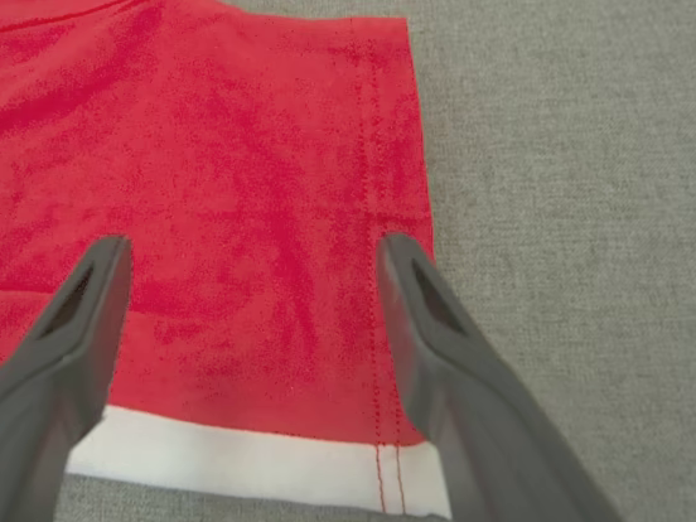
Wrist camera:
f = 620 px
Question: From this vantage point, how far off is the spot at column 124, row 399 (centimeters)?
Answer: 16.7cm

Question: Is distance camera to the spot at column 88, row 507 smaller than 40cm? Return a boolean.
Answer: true

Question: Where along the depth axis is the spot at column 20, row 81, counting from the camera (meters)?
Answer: 0.203m

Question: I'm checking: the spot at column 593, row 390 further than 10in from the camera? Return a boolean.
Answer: false

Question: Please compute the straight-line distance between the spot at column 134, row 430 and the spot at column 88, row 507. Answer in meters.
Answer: 0.026m

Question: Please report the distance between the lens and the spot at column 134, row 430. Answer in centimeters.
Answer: 16.7cm

